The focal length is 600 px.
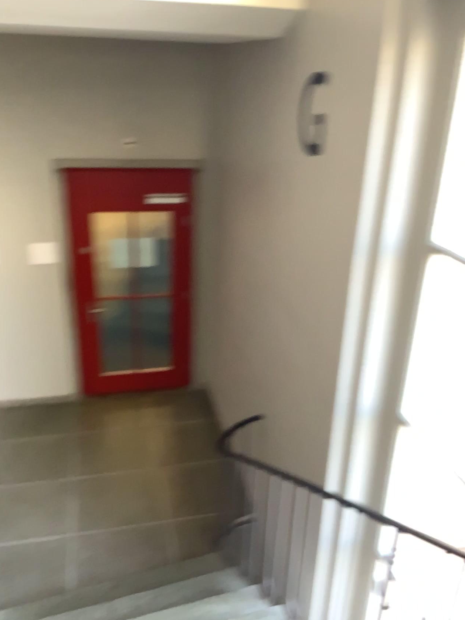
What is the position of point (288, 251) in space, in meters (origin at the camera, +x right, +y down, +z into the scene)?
(0.34, -0.35, 3.61)

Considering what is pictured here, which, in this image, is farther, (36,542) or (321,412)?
(36,542)

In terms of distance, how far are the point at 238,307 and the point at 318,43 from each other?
228 centimetres

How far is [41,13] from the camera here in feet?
9.29

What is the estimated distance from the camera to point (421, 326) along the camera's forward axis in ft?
8.88

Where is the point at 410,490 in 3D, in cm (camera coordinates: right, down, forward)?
(80, 81, 266)

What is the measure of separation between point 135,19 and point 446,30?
5.11 feet

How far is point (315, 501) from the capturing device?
3395 mm

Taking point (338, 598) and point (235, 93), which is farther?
point (235, 93)

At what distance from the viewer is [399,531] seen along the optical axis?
2.12 m

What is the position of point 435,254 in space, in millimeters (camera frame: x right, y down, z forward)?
(864, -236, 2540)

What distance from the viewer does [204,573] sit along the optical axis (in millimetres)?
4082

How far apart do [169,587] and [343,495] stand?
4.59 feet

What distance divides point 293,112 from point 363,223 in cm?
103

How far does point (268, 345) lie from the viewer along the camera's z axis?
409cm

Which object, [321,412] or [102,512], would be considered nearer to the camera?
[321,412]

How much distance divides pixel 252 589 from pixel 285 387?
1247mm

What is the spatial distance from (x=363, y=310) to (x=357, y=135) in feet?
2.57

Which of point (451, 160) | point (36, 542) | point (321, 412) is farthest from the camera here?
point (36, 542)

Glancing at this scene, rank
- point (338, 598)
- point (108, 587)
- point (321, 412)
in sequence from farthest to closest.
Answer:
point (108, 587) > point (338, 598) > point (321, 412)

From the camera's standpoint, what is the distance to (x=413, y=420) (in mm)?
2833

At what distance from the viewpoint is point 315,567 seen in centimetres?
342

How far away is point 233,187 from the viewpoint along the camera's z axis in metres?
4.81
